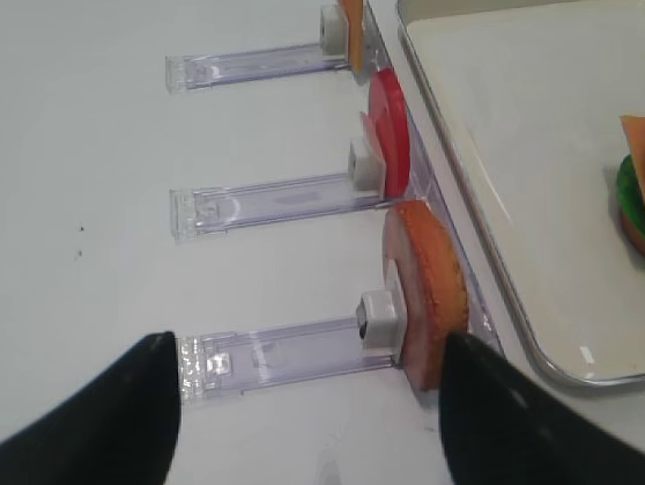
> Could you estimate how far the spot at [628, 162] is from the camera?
Roughly 30.4 centimeters.
